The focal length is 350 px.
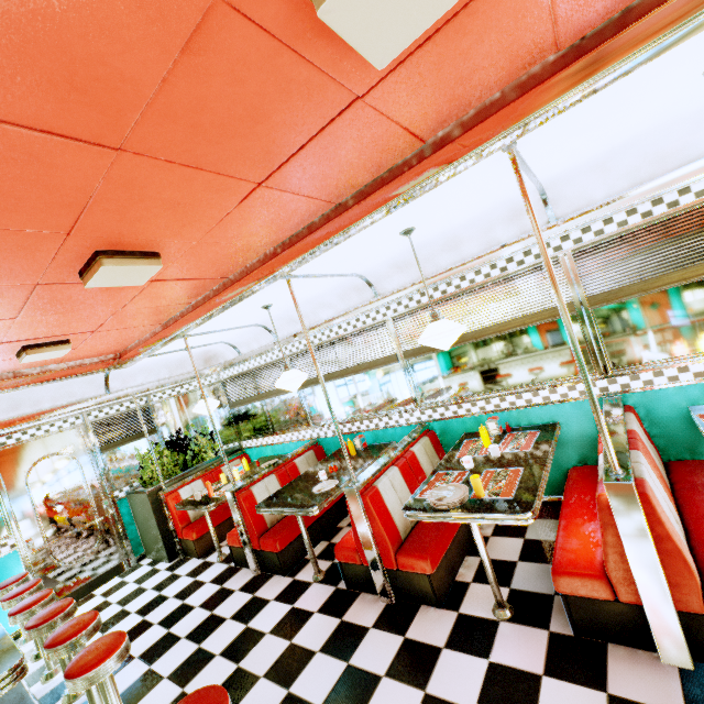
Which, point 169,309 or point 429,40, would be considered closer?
point 429,40

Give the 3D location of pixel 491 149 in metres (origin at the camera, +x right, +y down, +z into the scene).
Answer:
(0.71, -1.04, 1.80)

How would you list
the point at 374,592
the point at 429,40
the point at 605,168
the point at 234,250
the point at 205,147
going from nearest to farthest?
the point at 429,40, the point at 205,147, the point at 234,250, the point at 605,168, the point at 374,592

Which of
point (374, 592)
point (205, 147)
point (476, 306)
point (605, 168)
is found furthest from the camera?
point (476, 306)

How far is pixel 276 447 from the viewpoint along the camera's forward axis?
20.7 ft

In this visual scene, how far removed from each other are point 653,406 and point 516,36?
3205mm

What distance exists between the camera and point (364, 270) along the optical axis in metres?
4.09

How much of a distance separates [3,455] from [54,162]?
588 centimetres

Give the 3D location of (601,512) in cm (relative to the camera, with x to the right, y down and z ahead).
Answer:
(148, 95, 210)

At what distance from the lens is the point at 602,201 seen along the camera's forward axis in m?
2.98

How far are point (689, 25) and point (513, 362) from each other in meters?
2.84

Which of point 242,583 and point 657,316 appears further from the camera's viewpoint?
point 242,583

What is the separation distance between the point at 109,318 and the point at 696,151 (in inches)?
194

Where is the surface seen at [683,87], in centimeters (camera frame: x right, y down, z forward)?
(193, -154, 205)

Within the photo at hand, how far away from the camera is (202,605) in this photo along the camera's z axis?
13.4 feet

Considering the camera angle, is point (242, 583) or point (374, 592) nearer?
point (374, 592)

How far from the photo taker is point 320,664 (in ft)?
9.07

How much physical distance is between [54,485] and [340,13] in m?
7.00

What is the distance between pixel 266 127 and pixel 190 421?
22.2ft

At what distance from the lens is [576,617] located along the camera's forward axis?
231 cm

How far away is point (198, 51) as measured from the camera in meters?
1.03

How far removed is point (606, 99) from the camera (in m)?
1.89

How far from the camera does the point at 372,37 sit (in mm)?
1052
